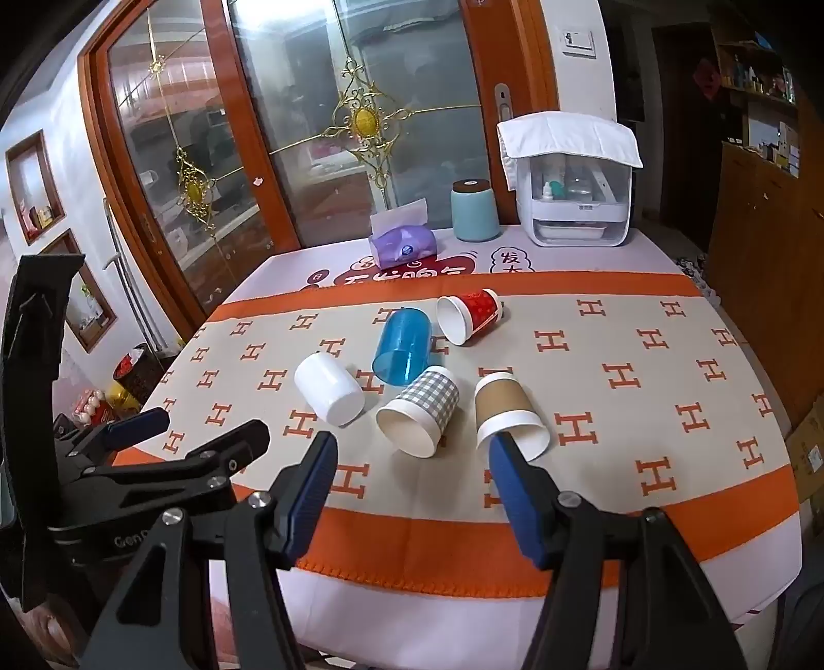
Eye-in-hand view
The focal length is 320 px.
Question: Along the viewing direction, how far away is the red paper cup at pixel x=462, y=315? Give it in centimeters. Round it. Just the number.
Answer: 41

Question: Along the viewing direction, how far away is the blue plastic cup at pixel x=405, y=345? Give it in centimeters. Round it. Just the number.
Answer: 39

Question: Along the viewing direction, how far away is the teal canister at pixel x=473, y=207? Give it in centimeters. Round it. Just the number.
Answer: 64

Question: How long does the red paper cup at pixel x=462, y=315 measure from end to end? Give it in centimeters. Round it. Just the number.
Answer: 10

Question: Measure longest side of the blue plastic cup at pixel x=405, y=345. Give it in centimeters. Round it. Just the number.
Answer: 11

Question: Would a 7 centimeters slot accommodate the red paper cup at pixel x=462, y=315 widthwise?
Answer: Yes

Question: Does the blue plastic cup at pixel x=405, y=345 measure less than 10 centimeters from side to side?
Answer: Yes

